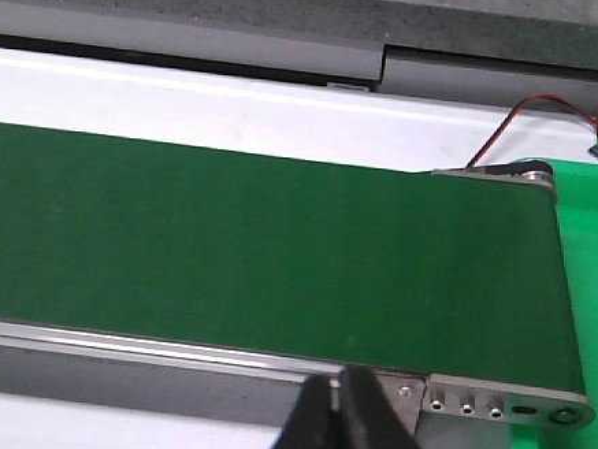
Prompt: Checking: how far is the surface at (516, 314) from my camera right now?
A) 34.6 centimetres
B) 59.3 centimetres
C) 101.5 centimetres
Response: A

Prompt: Please determine whether the surface at (45, 349) is closer to the camera than the surface at (427, 96).
A) Yes
B) No
Response: A

Prompt: how far is it the surface at (427, 96) to the surface at (196, 360)
A) 133.4 centimetres
B) 69.6 centimetres
C) 255.8 centimetres
D) 36.3 centimetres
Response: D

Prompt: camera to the surface at (538, 270) distance pls
A) 36.8 centimetres
B) 21.8 centimetres
Response: A

Prompt: Answer this for the image: the surface at (196, 360) closer to the camera than the surface at (393, 47)?
A) Yes
B) No
Response: A

Prompt: Let me know the depth of the surface at (422, 360).
A) 32.6 centimetres
B) 23.3 centimetres
Response: A

Prompt: how far apart the surface at (516, 314) and the surface at (393, 47)
A) 20.2 centimetres
B) 8.0 centimetres
C) 31.9 centimetres
D) 12.7 centimetres
Response: C

